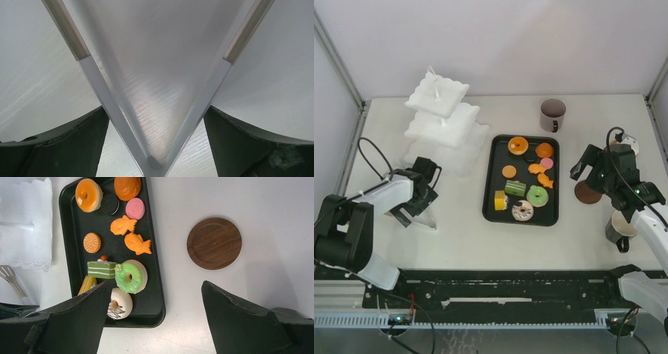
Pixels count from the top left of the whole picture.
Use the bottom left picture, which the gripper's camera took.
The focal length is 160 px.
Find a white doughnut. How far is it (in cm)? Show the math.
Pixel: (120, 303)
Opposite edges: (118, 319), (123, 291)
Span in the image = sqrt((123 - 118)^2 + (319 - 291)^2) = 28 px
Physical span ≈ 5.9 cm
Depth = focal length * physical span / span in the image = 160 * 5.9 / 28 = 33.7 cm
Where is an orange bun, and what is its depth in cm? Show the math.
Pixel: (127, 187)
Opposite edges: (114, 189), (140, 189)
Span in the image = 140 - 114 = 26 px
Physical span ≈ 5.5 cm
Depth = focal length * physical span / span in the image = 160 * 5.5 / 26 = 33.8 cm
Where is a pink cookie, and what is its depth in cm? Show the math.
Pixel: (134, 208)
Opposite edges: (135, 197), (135, 219)
Span in the image = 219 - 197 = 22 px
Physical span ≈ 4.3 cm
Depth = focal length * physical span / span in the image = 160 * 4.3 / 22 = 31.3 cm
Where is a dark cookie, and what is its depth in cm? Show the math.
Pixel: (109, 203)
Opposite edges: (108, 214), (112, 194)
Span in the image = sqrt((112 - 108)^2 + (214 - 194)^2) = 20 px
Physical span ≈ 4.5 cm
Depth = focal length * physical span / span in the image = 160 * 4.5 / 20 = 36.0 cm
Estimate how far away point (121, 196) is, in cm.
33.1
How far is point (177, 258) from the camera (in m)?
0.30
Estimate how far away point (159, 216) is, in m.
0.31
